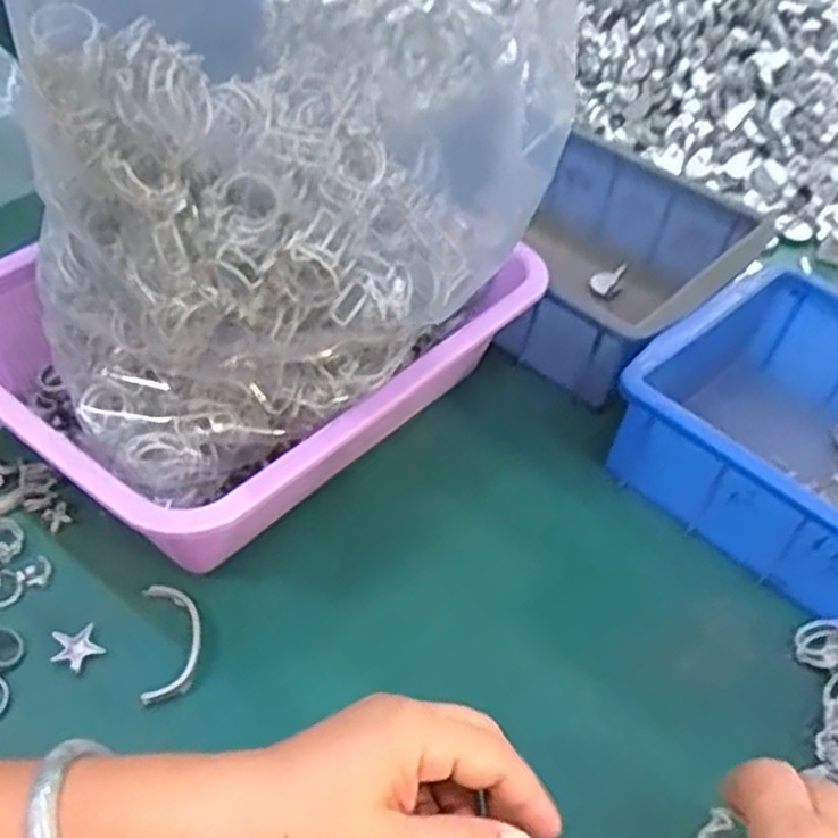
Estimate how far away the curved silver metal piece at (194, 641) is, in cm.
43.1
